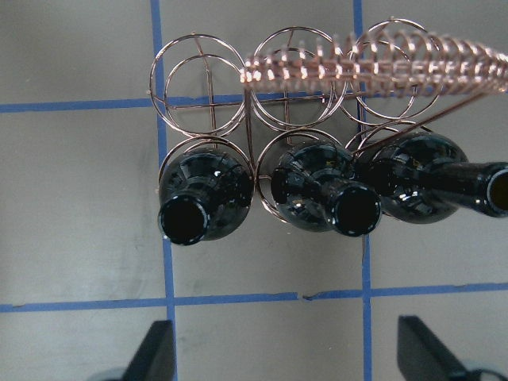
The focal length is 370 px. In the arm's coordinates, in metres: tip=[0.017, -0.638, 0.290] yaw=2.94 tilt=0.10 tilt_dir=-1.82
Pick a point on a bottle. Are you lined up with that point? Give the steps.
Bottle: pixel (205, 186)
Going straight down, the gripper lands at: (265, 240)
Gap right in the image ≈ -0.041 m
Gap up in the image ≈ 0.062 m
Image right, in the arm's axes = (cos(yaw), sin(yaw)) = (cos(2.94), sin(2.94)) = (-0.980, 0.200)
Image up, in the arm's axes = (-sin(yaw), cos(yaw)) = (-0.200, -0.980)
Move = gap right × image right + gap up × image up = -0.041 × (-0.980, 0.200) + 0.062 × (-0.200, -0.980) = (0.028, -0.069) m
Target = tip + move = (0.017, -0.638) + (0.028, -0.069) = (0.045, -0.707) m
Distance to move = √(0.028² + (-0.069)²) = 0.074 m
Lined up (within 0.02 m)? 0.074 ≥ 0.02, so no
